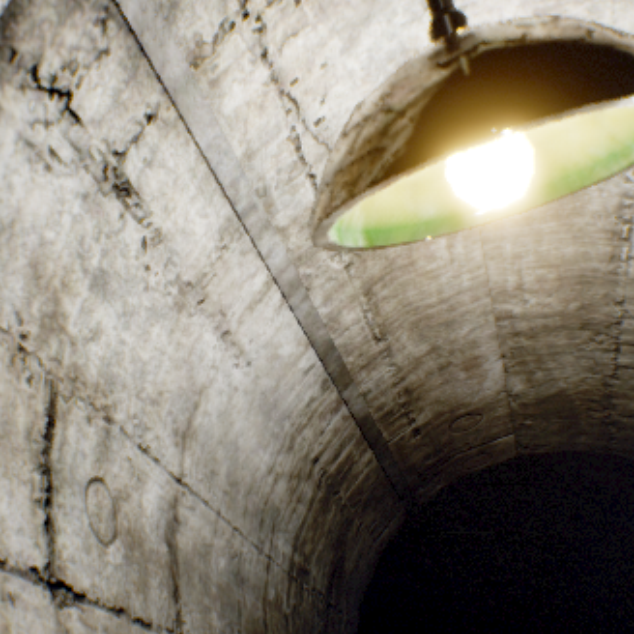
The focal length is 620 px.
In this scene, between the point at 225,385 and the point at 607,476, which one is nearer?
the point at 225,385

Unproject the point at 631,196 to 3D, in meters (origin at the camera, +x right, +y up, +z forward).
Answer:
(0.64, 0.25, 1.29)

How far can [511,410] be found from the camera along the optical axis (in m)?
2.02

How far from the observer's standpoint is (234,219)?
1152 millimetres

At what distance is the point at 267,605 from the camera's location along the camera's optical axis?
1700 millimetres

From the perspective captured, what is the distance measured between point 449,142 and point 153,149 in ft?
1.89

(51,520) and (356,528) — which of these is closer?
(51,520)

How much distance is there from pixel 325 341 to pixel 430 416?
2.04 feet

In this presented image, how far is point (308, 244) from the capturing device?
1.28 metres

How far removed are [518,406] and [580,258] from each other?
69 cm

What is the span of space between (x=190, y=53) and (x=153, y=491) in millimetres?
818

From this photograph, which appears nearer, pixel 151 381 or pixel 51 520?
pixel 51 520

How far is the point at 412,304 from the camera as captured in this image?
1.53 meters

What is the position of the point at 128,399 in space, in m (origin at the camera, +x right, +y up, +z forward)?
(-0.35, -0.15, 1.14)

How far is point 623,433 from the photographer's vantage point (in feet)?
6.81

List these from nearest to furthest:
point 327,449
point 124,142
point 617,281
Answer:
point 124,142 → point 617,281 → point 327,449

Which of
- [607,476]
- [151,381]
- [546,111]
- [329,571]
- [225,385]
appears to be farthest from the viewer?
[607,476]

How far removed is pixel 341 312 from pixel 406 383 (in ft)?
1.37

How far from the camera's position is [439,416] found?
196 centimetres

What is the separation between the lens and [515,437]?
2.17 m

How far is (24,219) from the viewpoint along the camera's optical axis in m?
0.89

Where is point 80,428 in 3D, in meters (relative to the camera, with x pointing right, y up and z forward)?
(-0.40, -0.19, 1.05)

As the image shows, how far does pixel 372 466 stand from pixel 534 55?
1554 millimetres
